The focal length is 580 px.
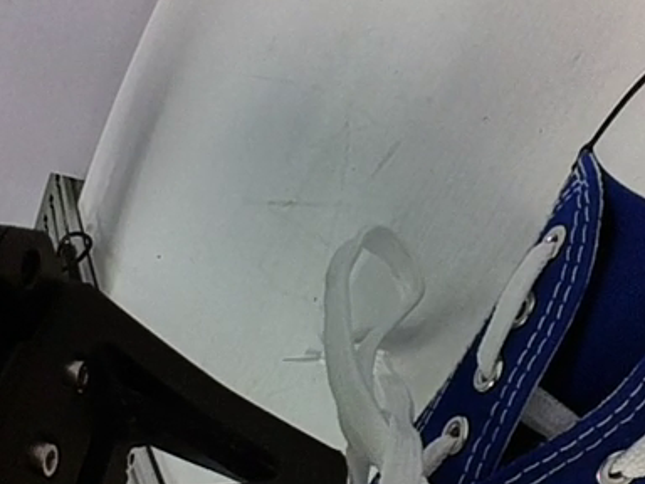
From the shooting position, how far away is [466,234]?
0.659 ft

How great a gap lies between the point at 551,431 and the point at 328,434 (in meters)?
0.142

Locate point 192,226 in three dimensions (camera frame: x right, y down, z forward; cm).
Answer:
(-8.4, -1.1, 36.8)

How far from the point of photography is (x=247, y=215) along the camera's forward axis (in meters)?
0.316

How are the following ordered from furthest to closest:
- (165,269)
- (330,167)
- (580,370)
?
(165,269) → (330,167) → (580,370)

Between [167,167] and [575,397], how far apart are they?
14.13 inches

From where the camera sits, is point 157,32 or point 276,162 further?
point 157,32

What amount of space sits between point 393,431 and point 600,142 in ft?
0.277

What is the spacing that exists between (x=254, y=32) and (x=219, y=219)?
0.394 feet

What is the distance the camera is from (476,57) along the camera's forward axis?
0.687ft

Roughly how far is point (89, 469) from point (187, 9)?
1.365ft

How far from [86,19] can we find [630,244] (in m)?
0.546

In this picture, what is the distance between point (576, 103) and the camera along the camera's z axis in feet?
0.569

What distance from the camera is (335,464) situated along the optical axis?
12.1cm

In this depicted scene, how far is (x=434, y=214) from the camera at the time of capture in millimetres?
214

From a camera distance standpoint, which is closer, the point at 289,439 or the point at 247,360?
the point at 289,439

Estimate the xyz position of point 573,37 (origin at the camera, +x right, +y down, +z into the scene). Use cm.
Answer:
(8.5, -7.1, 17.7)

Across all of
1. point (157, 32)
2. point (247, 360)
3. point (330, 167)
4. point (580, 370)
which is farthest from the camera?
point (157, 32)

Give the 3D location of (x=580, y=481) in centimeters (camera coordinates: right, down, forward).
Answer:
(5.3, 4.9, 10.4)

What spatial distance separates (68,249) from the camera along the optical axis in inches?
20.57

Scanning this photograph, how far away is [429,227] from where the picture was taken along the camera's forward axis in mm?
215

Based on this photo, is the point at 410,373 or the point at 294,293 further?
the point at 294,293

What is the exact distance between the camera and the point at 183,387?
0.410 ft
